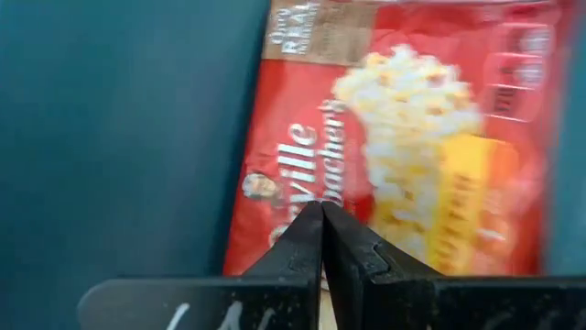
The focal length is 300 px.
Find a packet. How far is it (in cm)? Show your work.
Location: (406, 115)
Edges: (248, 137), (553, 138)
Apparent span = √((553 - 248)² + (138 - 137)²) = 305 px
Actual span ≈ 11.1 cm
Depth = focal length · actual span / apparent span = 300 · 11.1 / 305 = 10.9 cm
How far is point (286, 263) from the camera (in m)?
0.064
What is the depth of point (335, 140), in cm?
11.7
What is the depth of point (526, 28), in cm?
10.2
